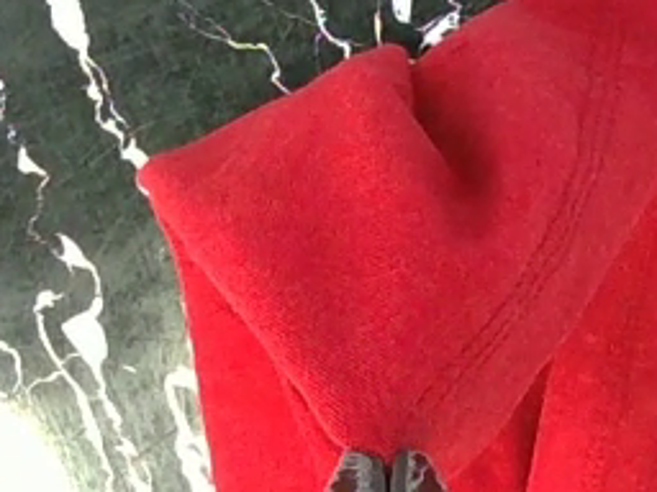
Check the photo: how much farther is point (x=80, y=6) than point (x=373, y=90)? Answer in centimeters.
10.2 centimetres.
Check the photo: how much farther is point (x=50, y=126) than point (x=365, y=226)? Answer in centimeters.
14.0 centimetres.
Check the photo: how much farther is point (x=204, y=34) than point (x=437, y=167)? Answer in centimeters.
10.6 centimetres.
